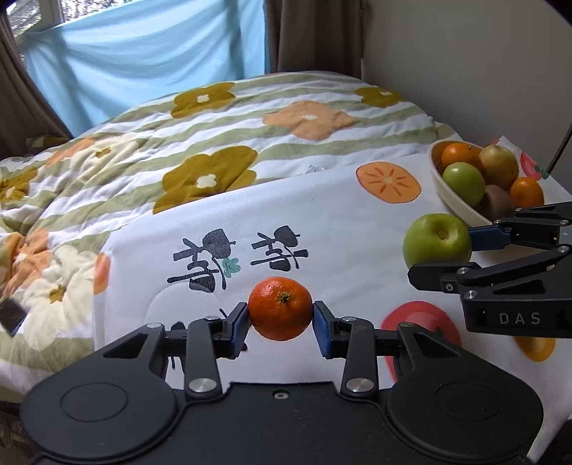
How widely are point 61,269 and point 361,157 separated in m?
0.809

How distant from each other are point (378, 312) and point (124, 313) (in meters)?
0.222

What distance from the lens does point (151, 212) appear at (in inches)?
22.62

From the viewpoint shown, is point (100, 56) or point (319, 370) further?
point (100, 56)

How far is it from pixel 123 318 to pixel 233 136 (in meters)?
0.644

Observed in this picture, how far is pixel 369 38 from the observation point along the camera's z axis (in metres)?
1.039

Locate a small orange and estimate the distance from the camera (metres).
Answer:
(280, 308), 0.133 metres

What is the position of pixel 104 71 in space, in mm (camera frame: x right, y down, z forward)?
(-912, -914, 917)

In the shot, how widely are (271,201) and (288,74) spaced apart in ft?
3.390

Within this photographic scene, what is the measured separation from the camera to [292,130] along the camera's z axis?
0.730 meters

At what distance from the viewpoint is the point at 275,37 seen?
42.45 inches

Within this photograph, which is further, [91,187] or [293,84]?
[293,84]

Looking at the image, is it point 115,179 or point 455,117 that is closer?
point 115,179

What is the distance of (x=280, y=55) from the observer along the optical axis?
1137mm

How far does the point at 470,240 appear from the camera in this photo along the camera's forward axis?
0.152 m

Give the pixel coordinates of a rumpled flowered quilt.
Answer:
(215, 150)

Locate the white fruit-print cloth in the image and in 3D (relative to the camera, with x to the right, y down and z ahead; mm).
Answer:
(340,228), at (58, -19, 262)

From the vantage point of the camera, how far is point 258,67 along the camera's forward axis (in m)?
1.262

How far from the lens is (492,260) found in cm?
22.5

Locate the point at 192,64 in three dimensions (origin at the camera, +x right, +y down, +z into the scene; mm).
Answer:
(-477, -977, 1118)
